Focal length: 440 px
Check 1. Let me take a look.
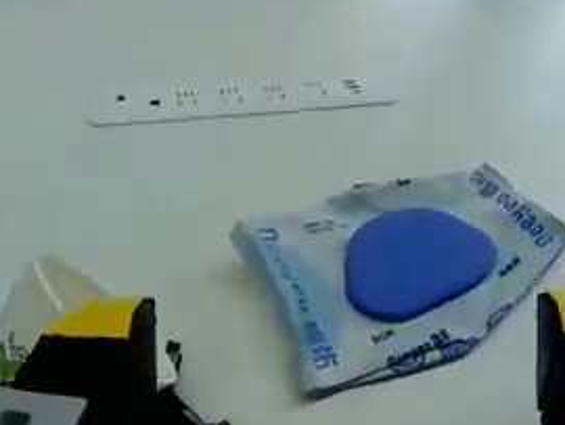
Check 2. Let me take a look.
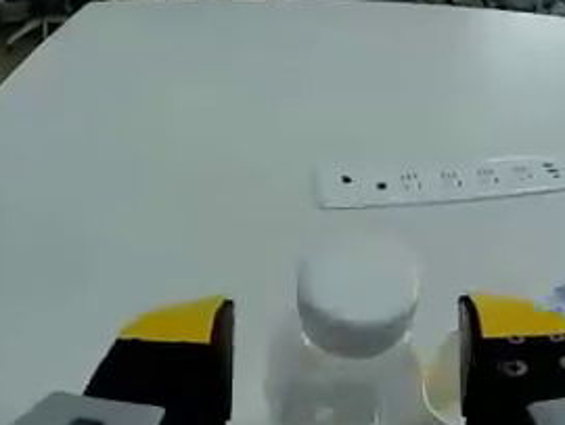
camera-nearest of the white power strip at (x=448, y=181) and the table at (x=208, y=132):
The white power strip.
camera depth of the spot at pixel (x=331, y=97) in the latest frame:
21 in.
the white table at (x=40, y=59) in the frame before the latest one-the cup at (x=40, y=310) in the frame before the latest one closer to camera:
The cup.
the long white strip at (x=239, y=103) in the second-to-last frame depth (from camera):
15 in.
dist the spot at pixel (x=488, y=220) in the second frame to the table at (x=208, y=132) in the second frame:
12 in.
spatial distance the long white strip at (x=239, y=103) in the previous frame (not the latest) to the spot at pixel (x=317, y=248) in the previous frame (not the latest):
7 in.
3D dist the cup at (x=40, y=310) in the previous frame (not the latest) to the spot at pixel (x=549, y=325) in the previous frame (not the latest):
6 in.
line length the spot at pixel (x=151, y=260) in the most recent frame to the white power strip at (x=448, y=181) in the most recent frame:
11 in.
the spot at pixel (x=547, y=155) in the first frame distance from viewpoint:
15 in.
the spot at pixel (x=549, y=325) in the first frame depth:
3 in.
